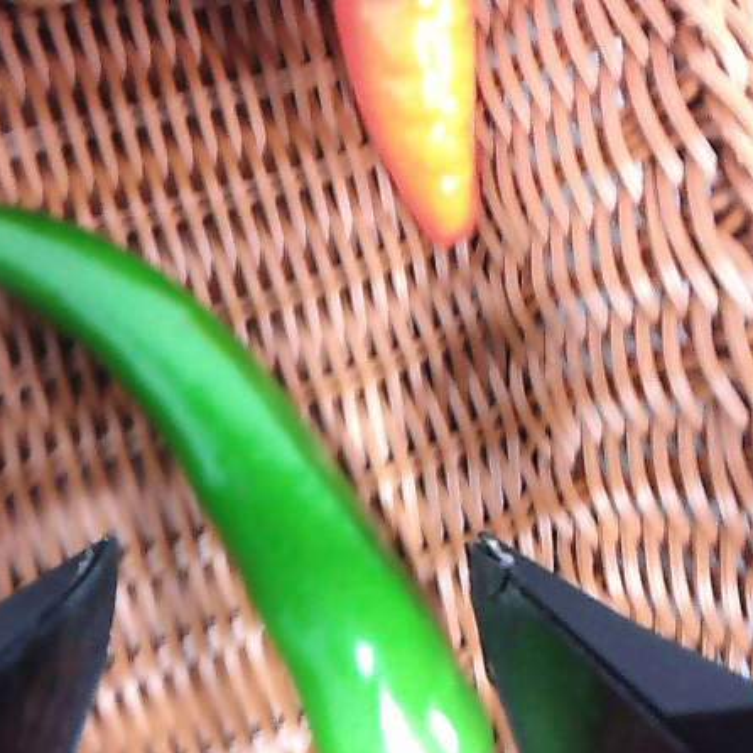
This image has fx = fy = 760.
<question>Which is farther from the robot gripper's fingertips: the green pepper at (252, 458), or the red-orange fruit at (417, 102)?</question>
<answer>The red-orange fruit.</answer>
<question>To get to the basket at (622, 338), must the green pepper at (252, 458) move right or left in the picture?</question>
<answer>Right.</answer>
<question>To get to the basket at (622, 338), what vertical direction in the photo does the green pepper at (252, 458) need to move in?</question>
<answer>Up.</answer>
